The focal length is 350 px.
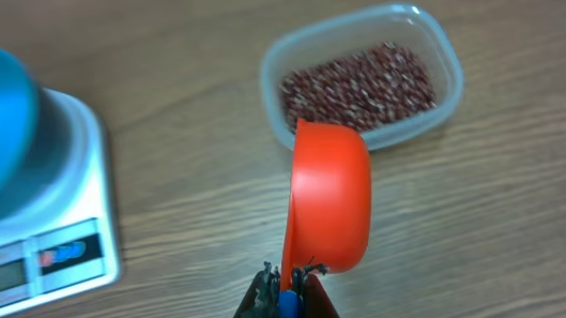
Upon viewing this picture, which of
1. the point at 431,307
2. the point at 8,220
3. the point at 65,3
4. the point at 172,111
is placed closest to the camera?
the point at 431,307

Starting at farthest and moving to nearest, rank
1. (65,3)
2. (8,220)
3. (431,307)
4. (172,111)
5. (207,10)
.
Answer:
1. (65,3)
2. (207,10)
3. (172,111)
4. (8,220)
5. (431,307)

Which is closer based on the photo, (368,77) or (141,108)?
(368,77)

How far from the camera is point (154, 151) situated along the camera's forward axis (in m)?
0.37

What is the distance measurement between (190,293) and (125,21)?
33.4 centimetres

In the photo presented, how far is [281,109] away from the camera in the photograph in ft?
1.02

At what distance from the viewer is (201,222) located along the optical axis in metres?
0.34

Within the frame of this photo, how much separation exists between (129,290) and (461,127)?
0.35 meters

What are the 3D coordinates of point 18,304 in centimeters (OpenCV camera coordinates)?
(-24.4, 13.4, 32.7)

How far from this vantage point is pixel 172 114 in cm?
38.4

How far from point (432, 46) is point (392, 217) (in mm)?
154

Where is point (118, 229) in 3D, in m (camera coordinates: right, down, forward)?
(-0.164, 0.071, 0.351)

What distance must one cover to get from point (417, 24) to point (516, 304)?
0.822ft

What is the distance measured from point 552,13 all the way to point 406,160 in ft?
0.75

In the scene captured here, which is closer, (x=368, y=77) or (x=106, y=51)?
(x=368, y=77)

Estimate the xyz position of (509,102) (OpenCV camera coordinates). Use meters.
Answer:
(0.223, -0.056, 0.331)

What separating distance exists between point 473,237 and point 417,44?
0.18m

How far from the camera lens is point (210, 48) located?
1.329 feet

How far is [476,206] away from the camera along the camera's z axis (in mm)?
305

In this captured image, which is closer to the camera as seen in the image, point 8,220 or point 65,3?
point 8,220

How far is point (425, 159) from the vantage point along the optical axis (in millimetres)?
326

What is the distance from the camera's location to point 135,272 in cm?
33.4

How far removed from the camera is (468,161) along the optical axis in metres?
0.32
